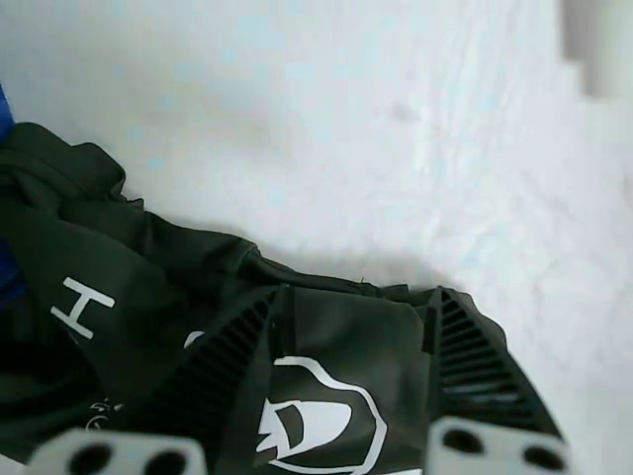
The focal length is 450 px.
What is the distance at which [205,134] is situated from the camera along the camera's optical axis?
0.193 m

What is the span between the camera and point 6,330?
216 millimetres

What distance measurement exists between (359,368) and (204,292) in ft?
0.247

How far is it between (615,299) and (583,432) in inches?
2.78

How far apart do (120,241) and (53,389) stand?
8.9cm

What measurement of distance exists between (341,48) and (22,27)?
0.135 m

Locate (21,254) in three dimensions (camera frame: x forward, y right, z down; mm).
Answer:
(165, -108, 6)

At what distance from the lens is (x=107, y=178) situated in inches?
7.47

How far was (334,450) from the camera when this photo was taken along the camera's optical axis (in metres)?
0.201

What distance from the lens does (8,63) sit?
0.631 feet

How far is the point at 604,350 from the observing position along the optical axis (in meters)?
0.206

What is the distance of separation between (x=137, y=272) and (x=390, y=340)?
0.105 metres

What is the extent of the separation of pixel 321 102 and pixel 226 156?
47 millimetres

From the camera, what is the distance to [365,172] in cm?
19.2

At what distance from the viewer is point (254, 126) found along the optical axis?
0.626ft

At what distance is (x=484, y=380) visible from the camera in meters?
0.090

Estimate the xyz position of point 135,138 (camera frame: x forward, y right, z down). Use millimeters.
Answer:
(196, -79, -43)

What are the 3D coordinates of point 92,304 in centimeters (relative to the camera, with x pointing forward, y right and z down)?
(16.8, -8.4, 2.5)
